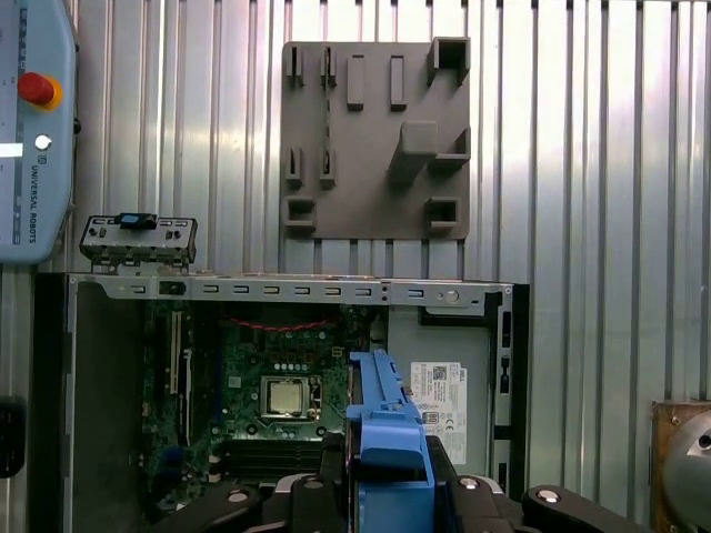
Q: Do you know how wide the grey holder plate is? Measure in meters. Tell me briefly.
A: Around 0.201 meters, I'd say.
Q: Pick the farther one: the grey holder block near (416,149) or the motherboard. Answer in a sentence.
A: That's the motherboard.
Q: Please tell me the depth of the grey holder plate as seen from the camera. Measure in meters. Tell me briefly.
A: Maybe 0.481 meters.
